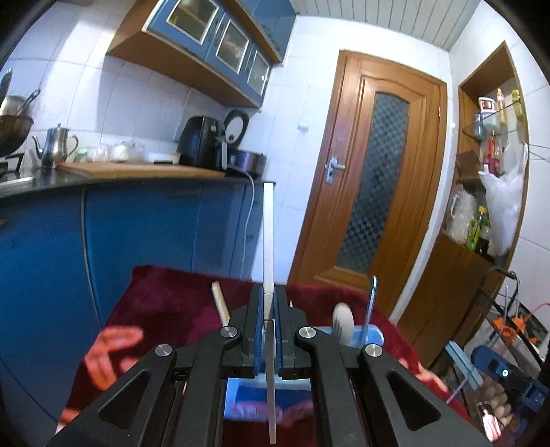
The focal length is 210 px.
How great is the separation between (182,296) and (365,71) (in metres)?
1.678

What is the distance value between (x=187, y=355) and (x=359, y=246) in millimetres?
1449

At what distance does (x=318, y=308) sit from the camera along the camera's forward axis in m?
0.443

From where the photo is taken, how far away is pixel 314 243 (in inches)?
56.94

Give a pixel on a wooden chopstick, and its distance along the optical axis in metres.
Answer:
[220,303], 0.185 metres

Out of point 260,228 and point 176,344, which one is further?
point 260,228

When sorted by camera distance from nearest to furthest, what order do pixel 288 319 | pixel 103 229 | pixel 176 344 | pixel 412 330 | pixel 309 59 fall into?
pixel 288 319 → pixel 176 344 → pixel 103 229 → pixel 412 330 → pixel 309 59

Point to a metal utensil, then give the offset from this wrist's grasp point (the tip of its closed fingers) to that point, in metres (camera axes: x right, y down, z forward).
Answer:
[371, 303], offset (0.126, 0.049, 0.102)

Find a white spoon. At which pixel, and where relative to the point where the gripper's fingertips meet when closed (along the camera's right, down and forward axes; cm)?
(343, 323), offset (8.2, 6.5, 8.4)

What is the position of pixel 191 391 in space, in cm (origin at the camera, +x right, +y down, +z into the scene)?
(-2.2, 4.4, 4.5)

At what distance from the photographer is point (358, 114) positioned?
1162mm

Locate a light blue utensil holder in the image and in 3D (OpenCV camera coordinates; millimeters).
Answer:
[373,335], at (132, 129, 226)

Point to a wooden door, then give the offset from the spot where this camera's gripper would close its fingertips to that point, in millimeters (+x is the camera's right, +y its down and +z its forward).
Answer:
(371, 192), offset (666, -316, 1133)

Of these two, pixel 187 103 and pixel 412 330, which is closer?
pixel 412 330

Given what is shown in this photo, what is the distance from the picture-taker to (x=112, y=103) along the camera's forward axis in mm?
625

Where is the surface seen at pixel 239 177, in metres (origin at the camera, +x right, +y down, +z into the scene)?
(-0.166, -0.312, 1.108)

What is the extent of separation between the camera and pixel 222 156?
3.289 feet

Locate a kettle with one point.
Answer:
[55,145]

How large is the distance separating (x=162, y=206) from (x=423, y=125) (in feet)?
5.234

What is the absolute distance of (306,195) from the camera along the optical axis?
142.3 cm

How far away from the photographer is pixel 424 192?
44.63 inches

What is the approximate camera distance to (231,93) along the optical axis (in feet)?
3.636

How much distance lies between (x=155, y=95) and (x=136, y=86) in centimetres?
14.2
